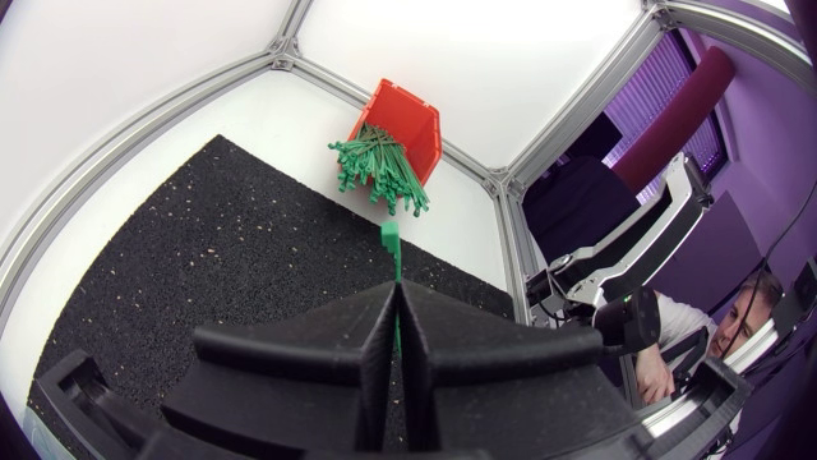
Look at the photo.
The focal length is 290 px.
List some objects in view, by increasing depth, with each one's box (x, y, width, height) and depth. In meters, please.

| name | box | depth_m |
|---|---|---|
| black rubber mat | [28, 137, 485, 320] | 0.296 |
| red plastic bin | [349, 79, 93, 106] | 0.609 |

